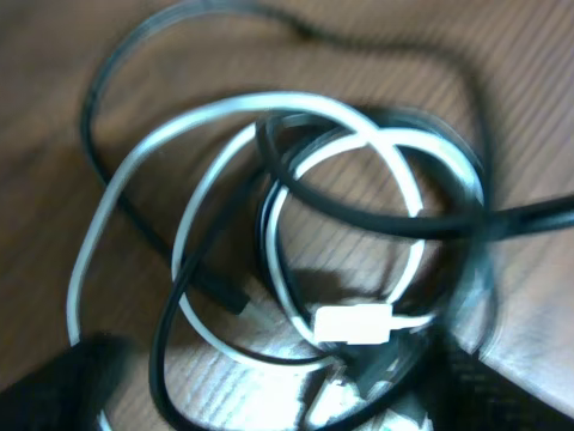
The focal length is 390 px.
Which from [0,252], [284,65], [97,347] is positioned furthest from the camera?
[284,65]

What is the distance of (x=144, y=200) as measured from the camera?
0.141 m

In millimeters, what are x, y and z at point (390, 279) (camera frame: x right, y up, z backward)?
(41, -26, -157)

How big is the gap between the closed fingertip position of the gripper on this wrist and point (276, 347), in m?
0.054

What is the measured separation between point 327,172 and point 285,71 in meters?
0.044

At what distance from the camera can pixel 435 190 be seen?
163 millimetres

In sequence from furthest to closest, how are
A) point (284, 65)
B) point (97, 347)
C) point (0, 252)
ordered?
point (284, 65)
point (0, 252)
point (97, 347)

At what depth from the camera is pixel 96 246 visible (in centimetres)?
13.7

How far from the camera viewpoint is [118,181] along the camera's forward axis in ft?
0.460

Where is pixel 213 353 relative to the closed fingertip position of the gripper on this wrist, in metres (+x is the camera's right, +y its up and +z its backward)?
(-0.022, -0.017, -0.047)

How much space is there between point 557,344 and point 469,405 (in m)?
0.125

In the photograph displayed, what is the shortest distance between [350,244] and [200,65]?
0.091m

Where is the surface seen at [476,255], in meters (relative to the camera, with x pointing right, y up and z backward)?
(0.078, -0.016, -0.163)

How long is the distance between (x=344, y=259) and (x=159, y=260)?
7.1 cm

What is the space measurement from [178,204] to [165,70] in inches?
2.04

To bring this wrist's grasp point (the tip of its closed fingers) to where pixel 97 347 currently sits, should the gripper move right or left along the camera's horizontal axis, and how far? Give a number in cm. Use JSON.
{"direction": "left", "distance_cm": 3.6}

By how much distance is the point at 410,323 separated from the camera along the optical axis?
150mm

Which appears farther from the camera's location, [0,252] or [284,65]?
[284,65]

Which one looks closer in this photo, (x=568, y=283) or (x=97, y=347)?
(x=97, y=347)

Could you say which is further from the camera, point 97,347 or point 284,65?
point 284,65

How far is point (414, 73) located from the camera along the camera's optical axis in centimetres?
16.6

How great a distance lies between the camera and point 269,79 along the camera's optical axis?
0.154 metres

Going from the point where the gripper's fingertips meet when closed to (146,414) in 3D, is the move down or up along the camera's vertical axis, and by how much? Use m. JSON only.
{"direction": "down", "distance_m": 0.038}

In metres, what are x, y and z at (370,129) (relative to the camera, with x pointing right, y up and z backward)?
(0.030, 0.031, -0.145)

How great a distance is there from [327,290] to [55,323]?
10.0cm

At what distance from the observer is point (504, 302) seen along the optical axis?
16.6 centimetres

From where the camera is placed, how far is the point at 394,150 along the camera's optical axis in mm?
150
